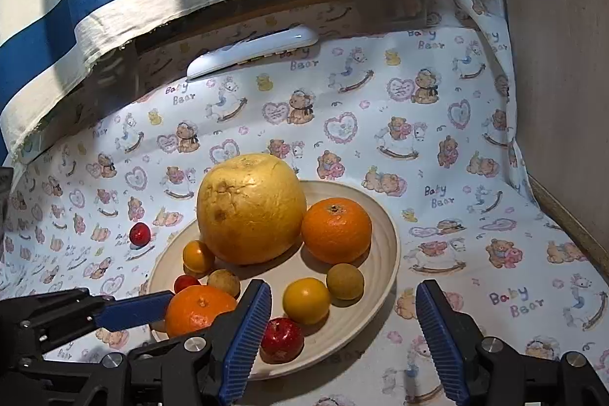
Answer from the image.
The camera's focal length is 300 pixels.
- In terms of distance to the camera, which is greater: the big yellow pomelo seen at (249, 200) or the yellow tomato seen at (307, 297)?
= big yellow pomelo
- From this photo, how wide is the yellow tomato seen at (307, 297) in centimeters?
= 2.7
- I'm wondering how far the yellow tomato seen at (307, 297) is from the small red apple seen at (282, 342). [centimeters]
= 2.9
